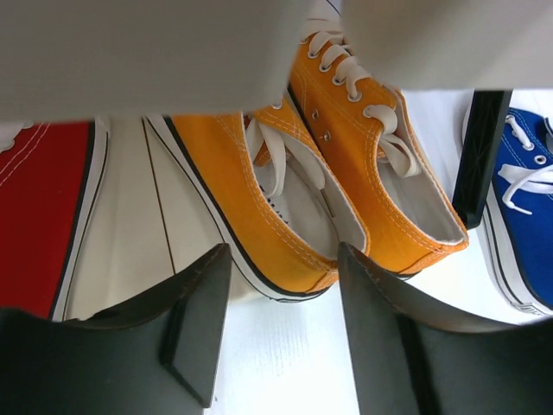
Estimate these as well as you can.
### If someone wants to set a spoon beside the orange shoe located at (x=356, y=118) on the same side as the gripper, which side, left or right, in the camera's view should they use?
left

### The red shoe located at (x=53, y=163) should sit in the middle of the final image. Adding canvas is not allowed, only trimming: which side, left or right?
right

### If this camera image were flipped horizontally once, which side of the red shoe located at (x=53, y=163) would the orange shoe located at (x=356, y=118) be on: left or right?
left

